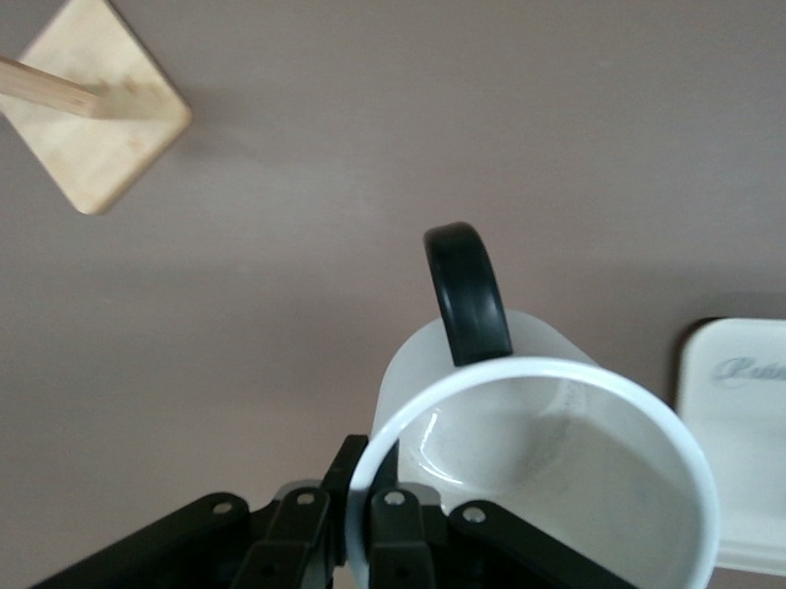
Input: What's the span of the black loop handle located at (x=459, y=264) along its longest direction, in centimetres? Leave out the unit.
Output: 3.4
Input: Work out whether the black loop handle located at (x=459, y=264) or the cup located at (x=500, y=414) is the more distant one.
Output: cup
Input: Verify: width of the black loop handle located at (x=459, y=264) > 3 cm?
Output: Nope
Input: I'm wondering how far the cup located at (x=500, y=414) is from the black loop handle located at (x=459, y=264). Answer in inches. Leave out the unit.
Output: 4.0
